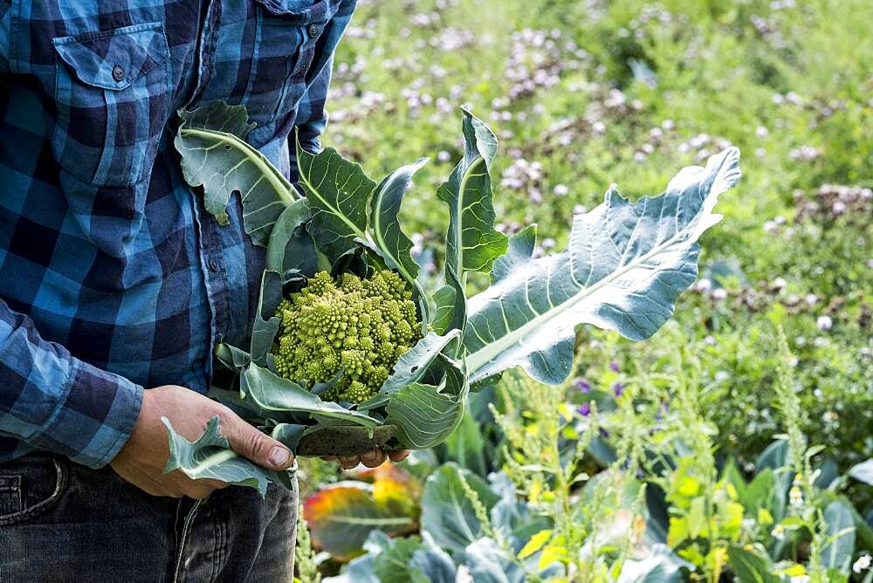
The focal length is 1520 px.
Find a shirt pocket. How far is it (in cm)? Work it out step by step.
Position in the image: (111, 102)
Endpoints: (99, 184), (123, 27)
Size in pixels = sqrt((123 - 99)^2 + (184 - 27)^2) = 159 px
True size ≈ 13.3 cm
Distance = focal length * true size / size in pixels = 1520 * 13.3 / 159 = 127.1 cm
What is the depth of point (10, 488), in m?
1.337
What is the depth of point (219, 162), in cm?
137.4
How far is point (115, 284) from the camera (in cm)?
131.9
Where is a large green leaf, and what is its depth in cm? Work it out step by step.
Position in the image: (600, 276)
Endpoints: (469, 367), (738, 176)
Size in pixels = sqrt((738 - 469)^2 + (367 - 176)^2) = 330 px
True size ≈ 32.1 cm
Distance = focal length * true size / size in pixels = 1520 * 32.1 / 330 = 147.9 cm
